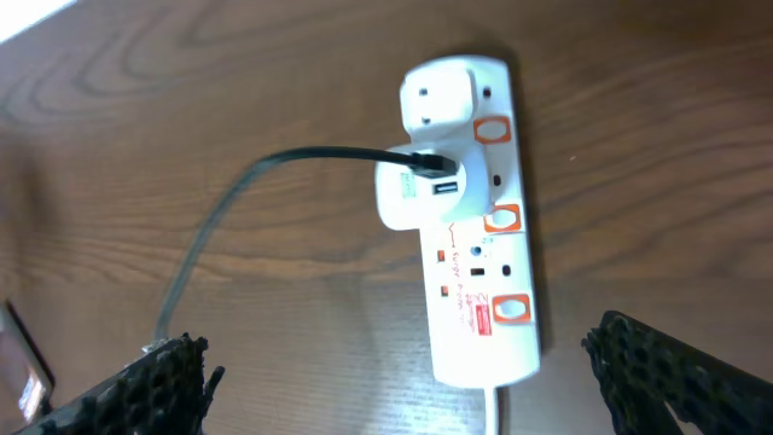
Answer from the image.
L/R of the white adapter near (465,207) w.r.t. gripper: Right
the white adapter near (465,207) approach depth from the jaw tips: 5 inches
